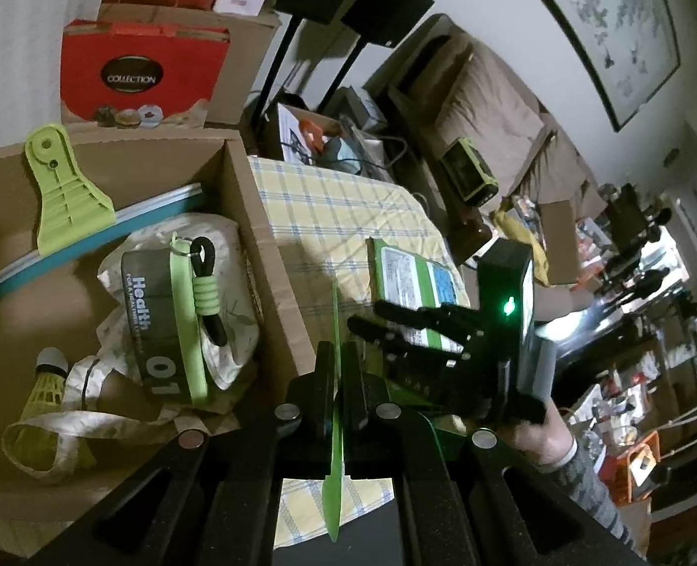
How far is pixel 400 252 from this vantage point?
379mm

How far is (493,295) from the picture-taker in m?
0.168

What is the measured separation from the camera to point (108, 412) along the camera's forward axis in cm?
15.1

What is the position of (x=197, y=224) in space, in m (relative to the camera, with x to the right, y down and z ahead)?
(-0.111, -0.043, 0.204)

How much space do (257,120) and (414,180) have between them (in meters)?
0.506

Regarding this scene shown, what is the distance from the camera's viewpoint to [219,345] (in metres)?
0.174

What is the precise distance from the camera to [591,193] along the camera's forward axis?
1504 millimetres

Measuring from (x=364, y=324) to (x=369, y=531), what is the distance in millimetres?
194

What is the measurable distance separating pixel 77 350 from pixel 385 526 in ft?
0.968

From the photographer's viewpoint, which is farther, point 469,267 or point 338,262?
point 469,267

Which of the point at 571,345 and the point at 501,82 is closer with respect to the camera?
the point at 501,82

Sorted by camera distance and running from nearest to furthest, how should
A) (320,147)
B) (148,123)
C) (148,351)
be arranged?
(148,351) → (148,123) → (320,147)

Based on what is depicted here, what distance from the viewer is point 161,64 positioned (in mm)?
344

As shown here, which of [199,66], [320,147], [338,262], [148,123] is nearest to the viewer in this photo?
[338,262]

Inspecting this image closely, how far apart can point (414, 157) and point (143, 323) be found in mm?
814

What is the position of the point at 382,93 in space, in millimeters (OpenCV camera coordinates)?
(132, -688, 964)

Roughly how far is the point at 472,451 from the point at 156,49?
1.941ft

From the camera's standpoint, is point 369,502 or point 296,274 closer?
point 369,502

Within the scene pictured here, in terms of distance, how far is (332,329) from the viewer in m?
0.289

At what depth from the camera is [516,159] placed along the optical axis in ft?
3.408

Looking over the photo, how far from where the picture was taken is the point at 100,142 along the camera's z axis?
0.148 m

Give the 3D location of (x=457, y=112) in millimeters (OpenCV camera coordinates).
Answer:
(348, -529, 818)

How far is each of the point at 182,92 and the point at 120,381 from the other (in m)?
0.500
